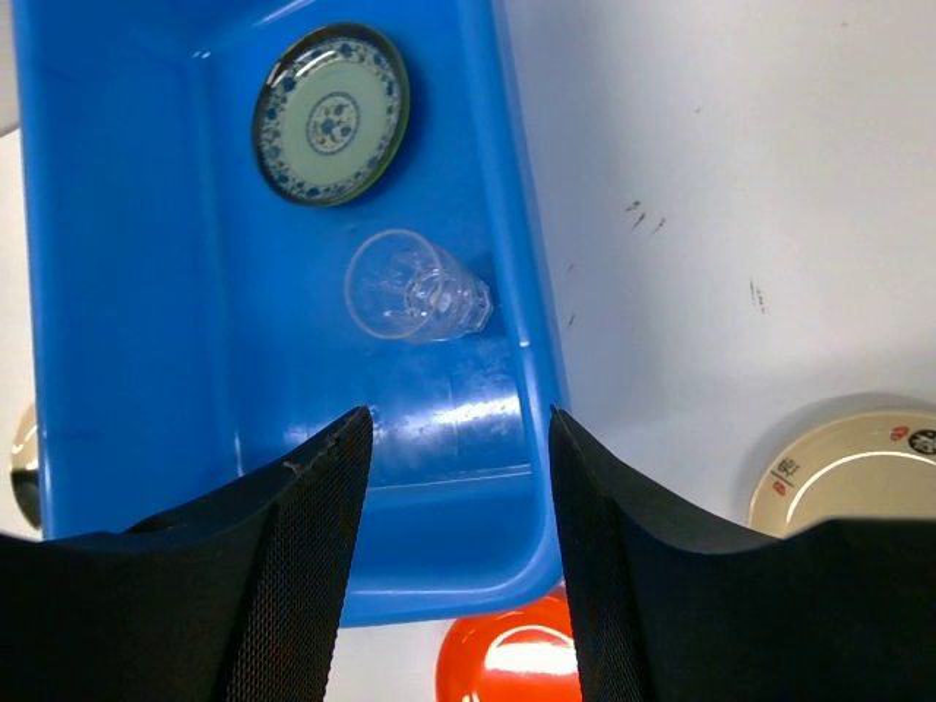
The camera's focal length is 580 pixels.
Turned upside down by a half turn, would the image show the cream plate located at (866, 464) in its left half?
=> yes
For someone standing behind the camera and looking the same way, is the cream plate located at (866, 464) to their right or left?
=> right
